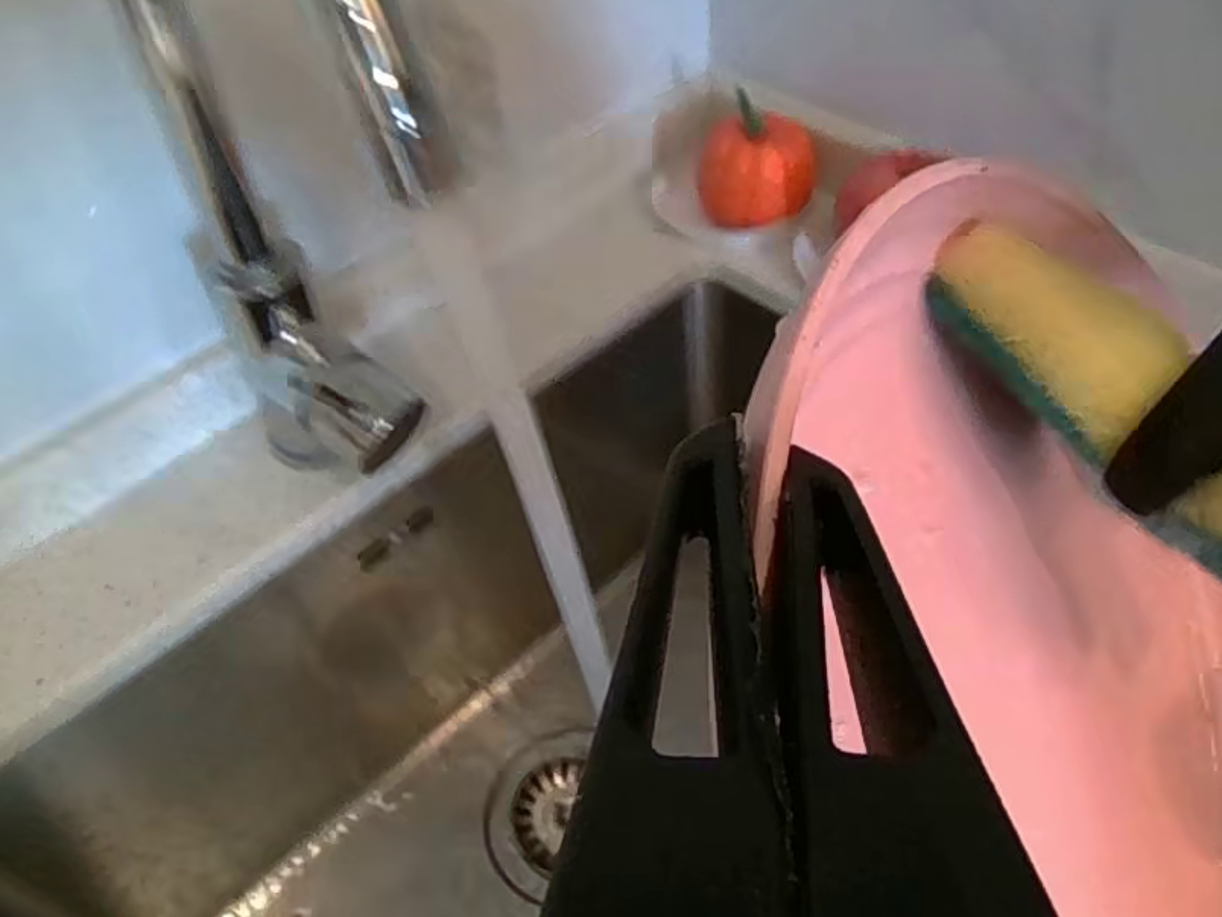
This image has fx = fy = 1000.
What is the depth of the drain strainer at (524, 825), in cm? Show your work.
Real size ≈ 9.8 cm
Edges: (507, 882), (551, 737)
Size in the image = √((551 − 507)² + (882 − 737)²) = 152 px
Depth = focal length × real size ÷ size in the image = 1000 × 9.8 ÷ 152 = 64.5 cm
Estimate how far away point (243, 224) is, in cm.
42.2
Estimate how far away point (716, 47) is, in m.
0.690
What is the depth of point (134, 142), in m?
0.441
